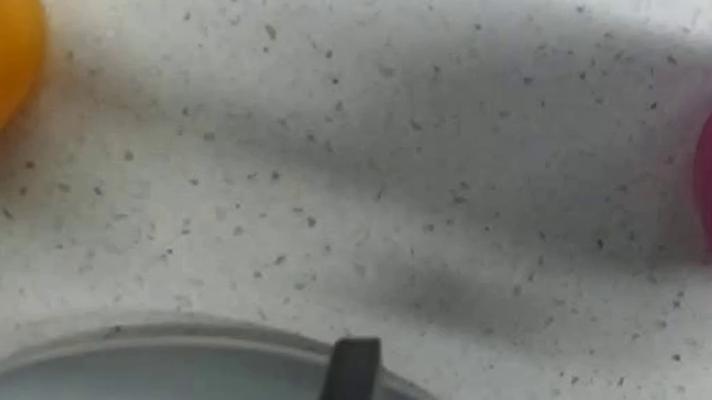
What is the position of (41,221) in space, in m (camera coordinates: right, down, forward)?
(-0.084, 0.006, 0.280)

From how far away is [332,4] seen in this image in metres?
0.253

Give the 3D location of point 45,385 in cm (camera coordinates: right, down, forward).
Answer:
(-8.6, 5.3, 28.7)

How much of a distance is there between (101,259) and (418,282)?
0.087 m

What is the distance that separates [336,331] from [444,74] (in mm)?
80

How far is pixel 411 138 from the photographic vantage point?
0.861 ft

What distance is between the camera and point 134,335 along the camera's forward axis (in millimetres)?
287

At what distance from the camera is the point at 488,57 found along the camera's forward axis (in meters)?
0.253

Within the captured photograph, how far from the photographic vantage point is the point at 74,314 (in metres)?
0.289

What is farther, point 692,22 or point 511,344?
point 511,344

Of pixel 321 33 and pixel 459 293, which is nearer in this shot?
pixel 321 33

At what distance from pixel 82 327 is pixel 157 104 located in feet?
0.232

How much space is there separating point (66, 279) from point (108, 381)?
0.102ft

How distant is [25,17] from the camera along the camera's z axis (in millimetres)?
246

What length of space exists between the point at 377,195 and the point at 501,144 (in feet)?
0.118

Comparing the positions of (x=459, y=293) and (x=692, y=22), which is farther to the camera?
(x=459, y=293)

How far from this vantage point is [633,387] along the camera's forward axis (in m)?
0.282

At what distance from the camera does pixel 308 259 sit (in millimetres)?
277

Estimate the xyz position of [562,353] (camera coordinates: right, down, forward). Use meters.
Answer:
(0.060, 0.044, 0.280)

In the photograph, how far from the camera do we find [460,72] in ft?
0.838

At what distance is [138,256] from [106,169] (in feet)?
0.084
